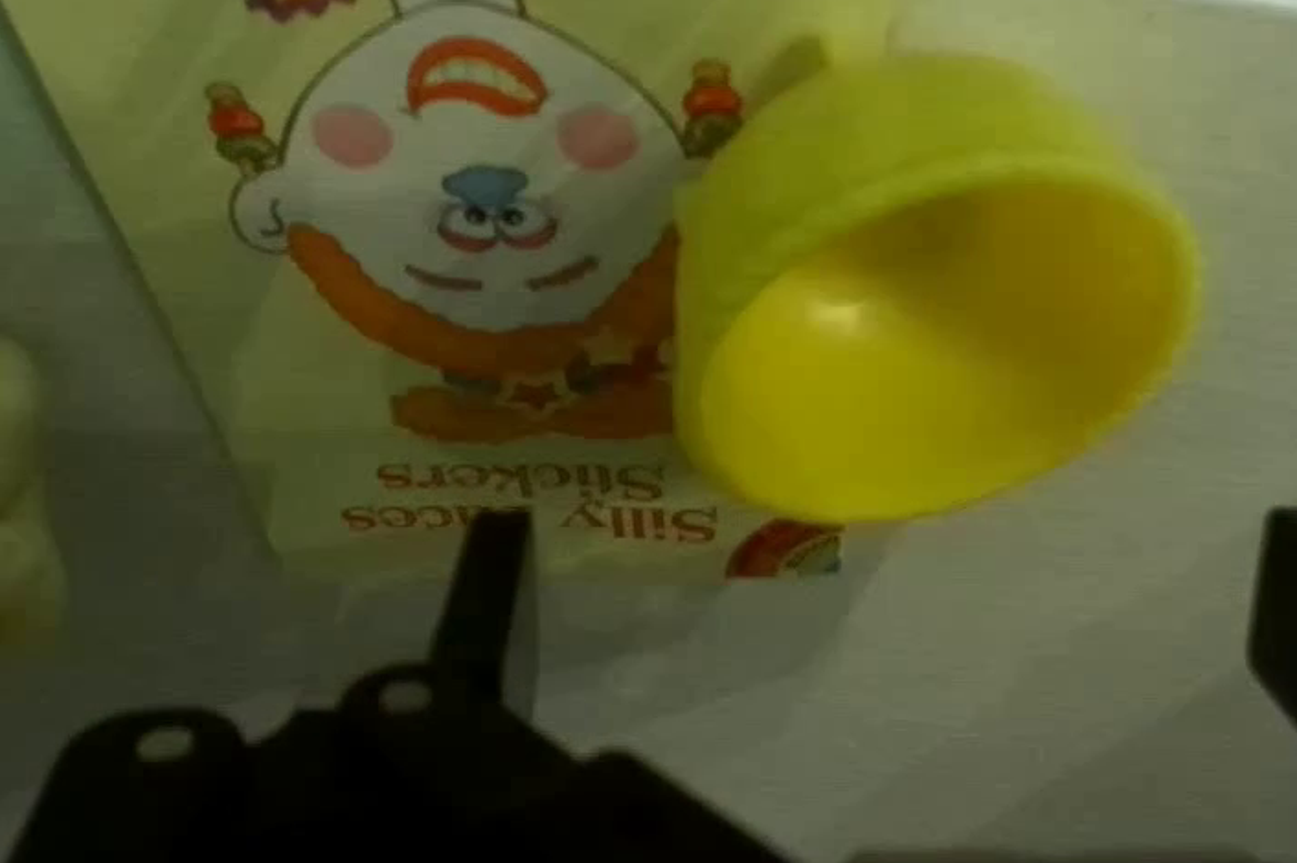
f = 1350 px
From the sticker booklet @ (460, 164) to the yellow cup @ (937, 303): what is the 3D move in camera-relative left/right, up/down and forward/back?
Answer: right by 61 millimeters, down by 18 millimeters, back by 2 millimeters
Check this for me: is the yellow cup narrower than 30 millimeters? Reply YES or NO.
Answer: NO
